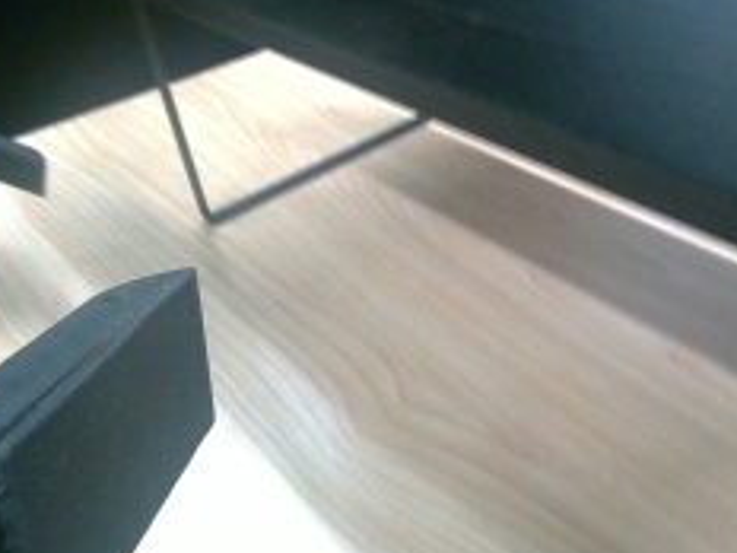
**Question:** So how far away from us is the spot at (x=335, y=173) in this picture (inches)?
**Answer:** about 18.4 in

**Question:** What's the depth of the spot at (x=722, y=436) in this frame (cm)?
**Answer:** about 26.1 cm

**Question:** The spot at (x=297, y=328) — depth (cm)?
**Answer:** about 35.3 cm

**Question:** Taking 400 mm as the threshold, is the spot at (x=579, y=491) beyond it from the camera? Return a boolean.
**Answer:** false

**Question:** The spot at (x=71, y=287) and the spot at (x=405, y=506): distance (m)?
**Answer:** about 0.240 m

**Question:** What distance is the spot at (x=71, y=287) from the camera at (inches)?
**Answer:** about 16.0 in

